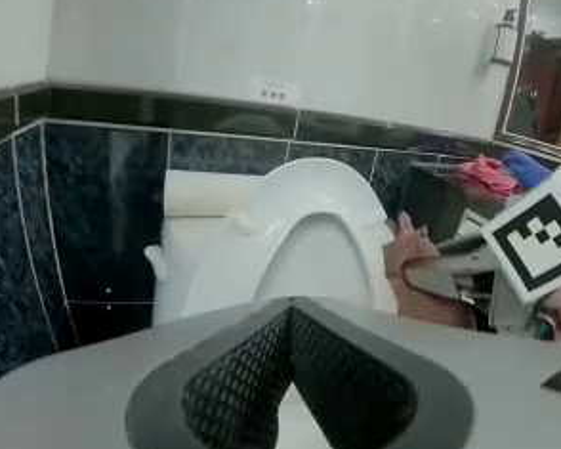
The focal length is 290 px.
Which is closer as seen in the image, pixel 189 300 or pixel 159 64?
pixel 189 300

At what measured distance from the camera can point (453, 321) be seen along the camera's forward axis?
25.7 cm

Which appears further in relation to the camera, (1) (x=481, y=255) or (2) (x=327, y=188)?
(2) (x=327, y=188)

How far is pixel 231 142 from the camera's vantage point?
0.520 metres

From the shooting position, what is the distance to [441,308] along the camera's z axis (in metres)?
0.263

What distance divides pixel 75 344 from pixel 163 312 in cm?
36.5

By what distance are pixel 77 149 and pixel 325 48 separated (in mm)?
498

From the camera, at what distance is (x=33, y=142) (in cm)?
37.3

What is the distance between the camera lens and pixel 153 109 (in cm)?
44.5

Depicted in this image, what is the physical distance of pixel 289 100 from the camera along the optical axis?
513 millimetres

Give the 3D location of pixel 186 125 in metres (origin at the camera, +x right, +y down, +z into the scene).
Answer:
(-0.170, -0.170, 0.476)

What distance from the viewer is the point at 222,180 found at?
50.9 centimetres

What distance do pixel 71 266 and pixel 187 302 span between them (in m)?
0.374

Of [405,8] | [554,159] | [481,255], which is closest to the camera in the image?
[481,255]

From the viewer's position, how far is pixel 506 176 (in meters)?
0.621

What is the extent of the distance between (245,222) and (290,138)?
267mm

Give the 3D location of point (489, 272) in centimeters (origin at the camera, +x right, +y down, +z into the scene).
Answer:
(16.4, 4.6, 20.5)

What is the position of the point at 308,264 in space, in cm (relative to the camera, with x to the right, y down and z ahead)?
(4.1, 6.1, 44.1)

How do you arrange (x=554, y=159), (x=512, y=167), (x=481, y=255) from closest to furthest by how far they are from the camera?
(x=481, y=255), (x=512, y=167), (x=554, y=159)

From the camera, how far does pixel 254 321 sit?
0.104 metres

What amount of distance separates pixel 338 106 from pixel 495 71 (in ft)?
1.853

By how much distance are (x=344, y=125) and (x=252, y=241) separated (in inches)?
14.06

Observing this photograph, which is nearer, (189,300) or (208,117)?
(189,300)
